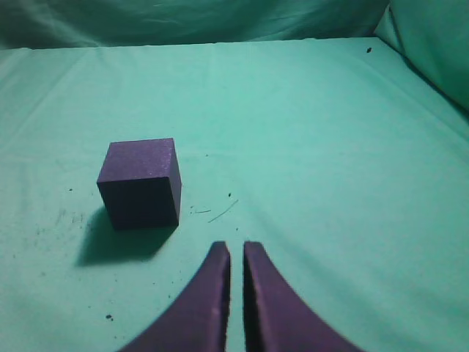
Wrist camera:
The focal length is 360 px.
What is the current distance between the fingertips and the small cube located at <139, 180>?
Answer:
172 mm.
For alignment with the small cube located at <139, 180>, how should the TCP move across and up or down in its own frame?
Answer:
Left 69 mm; down 53 mm.
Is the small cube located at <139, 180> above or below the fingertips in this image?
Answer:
Above.
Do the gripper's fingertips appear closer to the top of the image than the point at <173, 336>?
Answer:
Yes.
